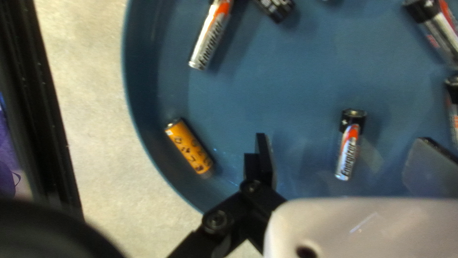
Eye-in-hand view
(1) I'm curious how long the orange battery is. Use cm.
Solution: 4.4 centimeters end to end.
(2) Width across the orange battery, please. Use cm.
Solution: Maybe 1.4 centimeters.
